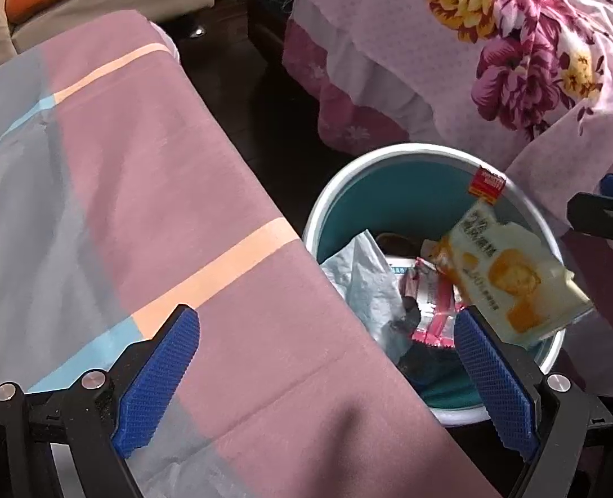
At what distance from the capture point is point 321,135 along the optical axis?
59.3 centimetres

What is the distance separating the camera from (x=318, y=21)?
465mm

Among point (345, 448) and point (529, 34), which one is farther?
point (529, 34)

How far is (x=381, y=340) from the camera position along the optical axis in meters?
0.31

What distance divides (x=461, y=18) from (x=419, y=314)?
30.6 centimetres

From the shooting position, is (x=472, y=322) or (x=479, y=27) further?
(x=479, y=27)

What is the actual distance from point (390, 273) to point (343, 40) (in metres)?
0.35

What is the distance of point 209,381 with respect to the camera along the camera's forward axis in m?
0.15

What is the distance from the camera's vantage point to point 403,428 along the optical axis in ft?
0.48

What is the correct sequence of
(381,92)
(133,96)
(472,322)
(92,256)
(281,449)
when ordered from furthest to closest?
1. (381,92)
2. (133,96)
3. (92,256)
4. (281,449)
5. (472,322)

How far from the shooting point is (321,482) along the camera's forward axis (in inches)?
5.22

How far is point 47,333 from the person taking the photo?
5.65 inches

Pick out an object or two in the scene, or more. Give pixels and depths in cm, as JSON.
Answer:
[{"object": "round teal bin", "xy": [390, 185], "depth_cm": 31.1}, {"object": "yellow-and-white snack wrapper", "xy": [509, 275], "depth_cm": 23.5}, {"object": "pink floral blanket", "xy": [531, 38], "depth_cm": 22.9}]

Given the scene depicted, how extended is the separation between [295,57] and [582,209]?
1.954 ft

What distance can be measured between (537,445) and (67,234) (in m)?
0.23

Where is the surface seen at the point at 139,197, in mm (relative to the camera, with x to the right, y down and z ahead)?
(-96, -28, 181)

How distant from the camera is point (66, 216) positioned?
0.560 ft

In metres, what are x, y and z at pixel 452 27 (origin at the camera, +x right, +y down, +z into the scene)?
(0.157, -0.237, 0.294)
